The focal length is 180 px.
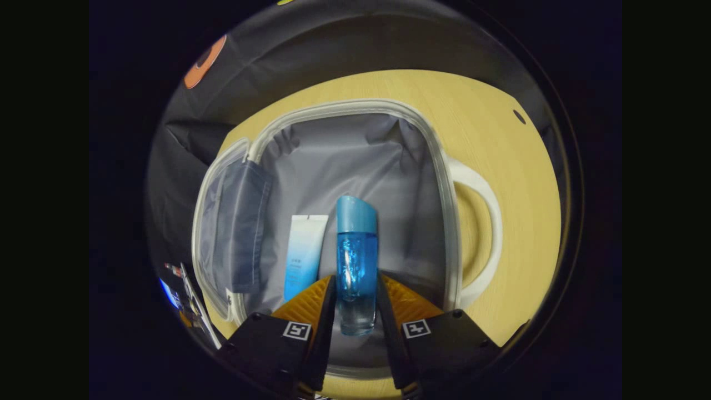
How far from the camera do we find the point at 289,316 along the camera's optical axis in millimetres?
85

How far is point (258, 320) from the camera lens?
7.1cm

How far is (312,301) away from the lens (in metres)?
0.10

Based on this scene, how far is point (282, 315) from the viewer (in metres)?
0.09

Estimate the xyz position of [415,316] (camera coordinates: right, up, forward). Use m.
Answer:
(0.036, -0.063, 0.084)

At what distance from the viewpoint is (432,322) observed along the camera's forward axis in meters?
0.07

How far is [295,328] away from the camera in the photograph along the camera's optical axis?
0.229 ft

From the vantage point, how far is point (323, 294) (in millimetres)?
115

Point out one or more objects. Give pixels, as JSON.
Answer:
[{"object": "open suitcase", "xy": [444, 183]}, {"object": "blue bottle", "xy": [355, 261]}, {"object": "white-and-blue tube", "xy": [303, 255]}, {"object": "white handle", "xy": [497, 223]}]

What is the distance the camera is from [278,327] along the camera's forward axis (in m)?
0.07
